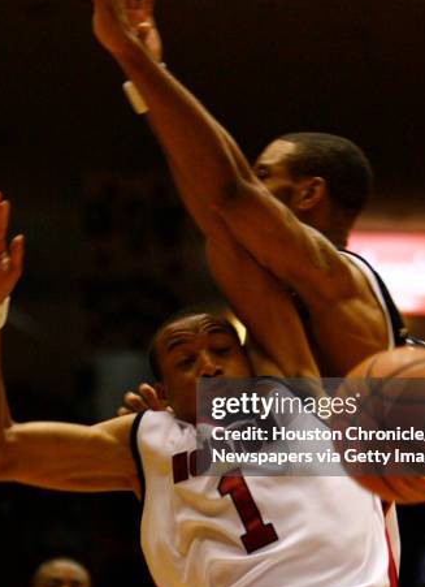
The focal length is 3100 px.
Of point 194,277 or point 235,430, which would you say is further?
point 194,277

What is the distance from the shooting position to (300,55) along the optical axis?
1566cm

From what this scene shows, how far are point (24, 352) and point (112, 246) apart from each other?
310cm

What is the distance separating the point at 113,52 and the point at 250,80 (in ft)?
33.0

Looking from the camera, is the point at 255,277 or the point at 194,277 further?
the point at 194,277

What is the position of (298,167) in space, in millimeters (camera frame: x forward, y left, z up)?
(7030, -195, 286)

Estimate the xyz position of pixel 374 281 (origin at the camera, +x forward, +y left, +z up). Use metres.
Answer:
(6.74, -0.35, 0.03)

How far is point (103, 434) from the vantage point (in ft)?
22.0

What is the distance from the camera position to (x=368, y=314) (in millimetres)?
6611

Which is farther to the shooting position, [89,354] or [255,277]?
[89,354]

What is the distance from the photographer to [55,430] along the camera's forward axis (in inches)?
261

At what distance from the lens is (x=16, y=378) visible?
19650mm

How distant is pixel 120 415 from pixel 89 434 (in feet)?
1.42

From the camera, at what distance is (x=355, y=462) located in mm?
6022

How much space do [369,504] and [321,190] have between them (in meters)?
0.98

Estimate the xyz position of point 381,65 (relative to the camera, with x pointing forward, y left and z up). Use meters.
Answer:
(15.81, -0.86, 1.16)

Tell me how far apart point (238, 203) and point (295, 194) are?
801 mm

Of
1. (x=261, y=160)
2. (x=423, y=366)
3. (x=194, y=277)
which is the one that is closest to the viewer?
(x=423, y=366)

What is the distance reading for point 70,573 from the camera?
13153mm

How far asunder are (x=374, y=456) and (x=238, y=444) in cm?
41

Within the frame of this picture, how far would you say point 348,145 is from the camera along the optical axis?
725 centimetres

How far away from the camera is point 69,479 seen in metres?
6.70

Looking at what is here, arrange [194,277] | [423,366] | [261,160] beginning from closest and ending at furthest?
1. [423,366]
2. [261,160]
3. [194,277]
